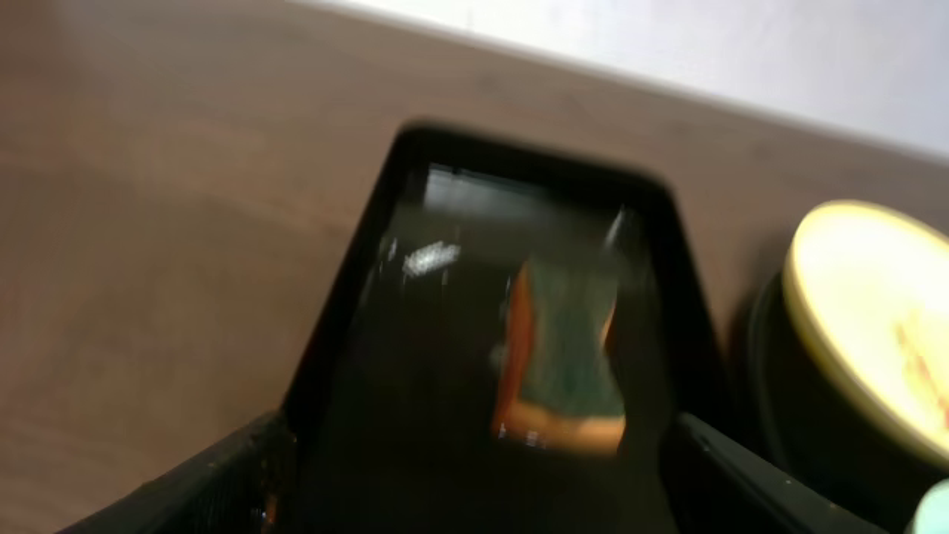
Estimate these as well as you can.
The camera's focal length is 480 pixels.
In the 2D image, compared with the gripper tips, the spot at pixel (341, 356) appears higher.
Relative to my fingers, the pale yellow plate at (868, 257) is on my right.
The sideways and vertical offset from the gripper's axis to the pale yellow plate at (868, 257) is 27.3 cm right and 6.8 cm down.
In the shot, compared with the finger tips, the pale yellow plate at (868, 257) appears higher.
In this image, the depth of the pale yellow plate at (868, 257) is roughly 33.4 cm.
